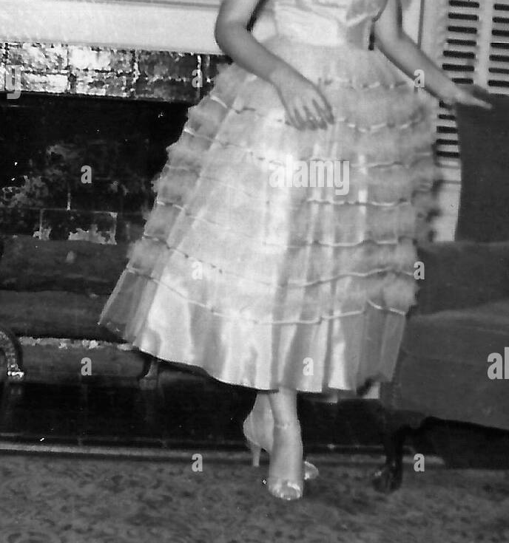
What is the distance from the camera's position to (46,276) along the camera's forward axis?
14.1ft

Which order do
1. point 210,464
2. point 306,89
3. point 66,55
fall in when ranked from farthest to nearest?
1. point 66,55
2. point 210,464
3. point 306,89

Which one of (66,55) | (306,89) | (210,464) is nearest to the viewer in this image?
(306,89)

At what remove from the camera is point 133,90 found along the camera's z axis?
13.5 feet

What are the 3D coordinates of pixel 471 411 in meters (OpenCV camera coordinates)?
(0.58, 0.37, 2.75)

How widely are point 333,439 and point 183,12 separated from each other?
1772 millimetres

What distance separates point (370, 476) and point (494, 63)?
2.07 meters

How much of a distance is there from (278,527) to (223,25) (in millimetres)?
1273

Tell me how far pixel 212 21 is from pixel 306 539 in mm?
2264

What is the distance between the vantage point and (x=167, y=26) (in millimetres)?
4036

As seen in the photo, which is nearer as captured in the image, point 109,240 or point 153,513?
point 153,513

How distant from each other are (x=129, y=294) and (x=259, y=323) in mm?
411

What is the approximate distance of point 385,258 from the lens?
9.06ft

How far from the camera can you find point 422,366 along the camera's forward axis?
280 cm

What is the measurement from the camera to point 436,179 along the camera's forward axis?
2.97 m

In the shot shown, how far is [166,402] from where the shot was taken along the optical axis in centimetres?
383

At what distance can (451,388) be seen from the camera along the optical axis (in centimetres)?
277

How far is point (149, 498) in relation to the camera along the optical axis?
2.73m

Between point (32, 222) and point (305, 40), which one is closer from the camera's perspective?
point (305, 40)

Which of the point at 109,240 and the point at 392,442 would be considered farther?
the point at 109,240

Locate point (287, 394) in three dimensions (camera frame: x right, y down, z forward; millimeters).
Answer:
(86, 317, 2714)

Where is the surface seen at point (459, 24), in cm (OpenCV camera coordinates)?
(86, -103, 425)

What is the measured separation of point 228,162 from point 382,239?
0.46 metres
